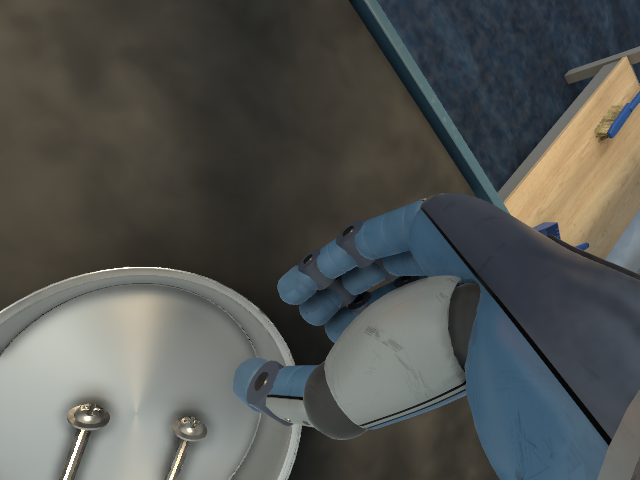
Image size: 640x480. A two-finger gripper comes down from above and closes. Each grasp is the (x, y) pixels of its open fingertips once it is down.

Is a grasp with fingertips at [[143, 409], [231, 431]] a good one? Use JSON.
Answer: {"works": true}

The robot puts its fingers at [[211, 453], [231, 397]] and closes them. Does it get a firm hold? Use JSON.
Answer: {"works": false, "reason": "slips"}

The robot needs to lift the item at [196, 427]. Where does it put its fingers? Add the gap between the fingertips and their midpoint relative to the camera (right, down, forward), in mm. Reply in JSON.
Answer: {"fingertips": [[179, 451], [197, 392]], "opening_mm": 30, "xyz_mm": [-66, 91, 202]}

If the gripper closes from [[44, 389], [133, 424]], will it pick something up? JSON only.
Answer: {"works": true}

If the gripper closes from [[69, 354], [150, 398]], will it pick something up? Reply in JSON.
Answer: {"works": false, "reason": "misses"}

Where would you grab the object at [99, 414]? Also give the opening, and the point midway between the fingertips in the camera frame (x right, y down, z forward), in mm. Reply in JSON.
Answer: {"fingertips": [[78, 440], [101, 376]], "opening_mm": 30, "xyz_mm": [-104, 76, 183]}

